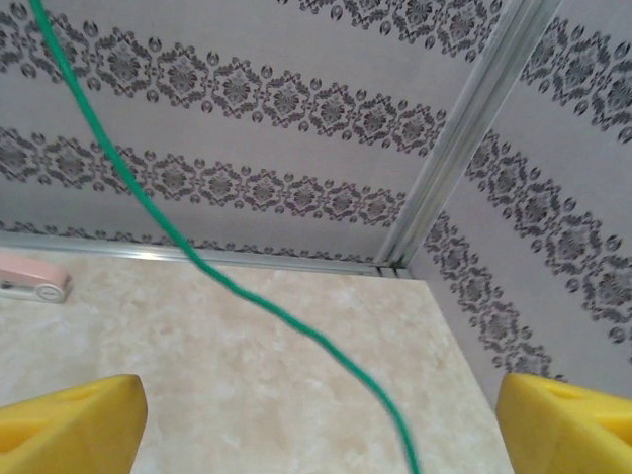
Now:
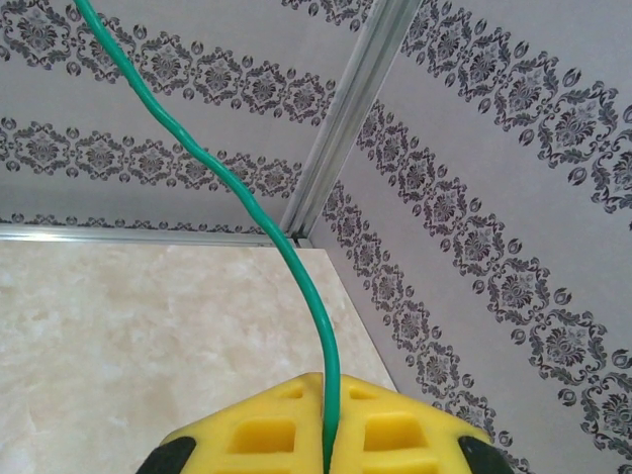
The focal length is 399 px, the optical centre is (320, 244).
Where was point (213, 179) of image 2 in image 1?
[319, 207]
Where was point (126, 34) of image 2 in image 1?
[255, 74]
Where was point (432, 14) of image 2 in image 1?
[559, 40]
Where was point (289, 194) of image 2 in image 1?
[390, 223]
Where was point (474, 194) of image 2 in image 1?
[611, 231]
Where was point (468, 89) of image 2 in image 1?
[605, 117]
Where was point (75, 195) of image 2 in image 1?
[195, 219]
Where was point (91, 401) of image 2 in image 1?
[208, 417]
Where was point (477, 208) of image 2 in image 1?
[616, 247]
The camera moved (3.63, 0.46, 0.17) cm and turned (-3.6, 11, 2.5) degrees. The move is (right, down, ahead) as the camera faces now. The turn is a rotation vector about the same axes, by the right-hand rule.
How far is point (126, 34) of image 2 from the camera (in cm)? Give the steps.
Same point in image 1: (255, 74)
Lens distortion: small
With the camera's turn undone = (255, 74) rotated by (3.6, -11, -2.5) degrees = (161, 38)
Shift in x = 161 - 126 = 35 px
Pixels from centre = 161 - 320 = -159 px
Depth = (focal length * move right - pixels from centre * move ahead) / shift = (399 * 3.63 - (-159) * 0.17) / 35 = (1448.37 - (-27.03)) / 35 = 1475.4 / 35 = 42.2 cm
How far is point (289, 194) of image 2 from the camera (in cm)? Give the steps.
Same point in image 1: (390, 223)
Lens distortion: small
With the camera's turn undone = (390, 223) rotated by (3.6, -11, -2.5) degrees = (311, 197)
Shift in x = 311 - 289 = 22 px
Pixels from centre = 311 - 320 = -9 px
Depth = (focal length * move right - pixels from centre * move ahead) / shift = (399 * 3.63 - (-9) * 0.17) / 22 = (1448.37 - (-1.53)) / 22 = 1449.9 / 22 = 65.9 cm
